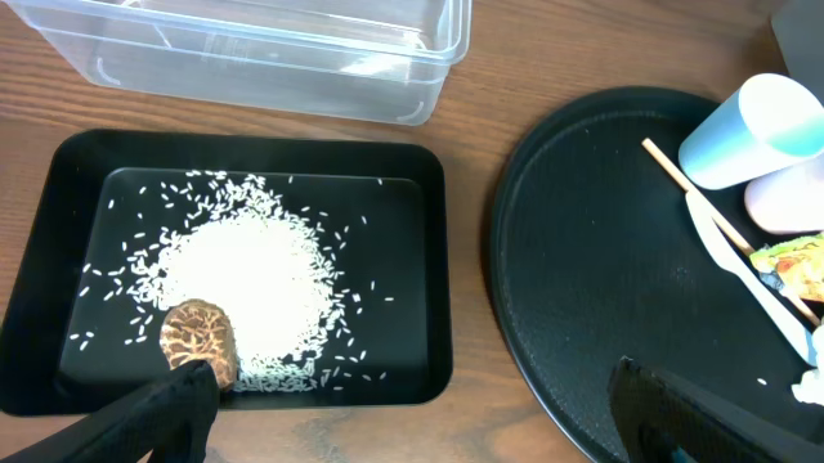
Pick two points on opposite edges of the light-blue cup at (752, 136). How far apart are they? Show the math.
Actual size ≈ 7.1 cm
Edge pixels: (737, 91), (765, 174)
Apparent size = √((765 - 737)² + (174 - 91)²) = 88 px
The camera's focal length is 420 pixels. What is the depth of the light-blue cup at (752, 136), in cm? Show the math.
Distance from the camera = focal length · actual size / apparent size = 420 · 7.1 / 88 = 33.9 cm
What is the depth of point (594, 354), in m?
0.323
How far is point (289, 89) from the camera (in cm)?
32.5
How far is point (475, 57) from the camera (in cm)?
41.0
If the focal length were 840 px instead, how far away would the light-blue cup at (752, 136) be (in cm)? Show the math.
Distance from the camera = focal length · actual size / apparent size = 840 · 7.1 / 88 = 67.8 cm
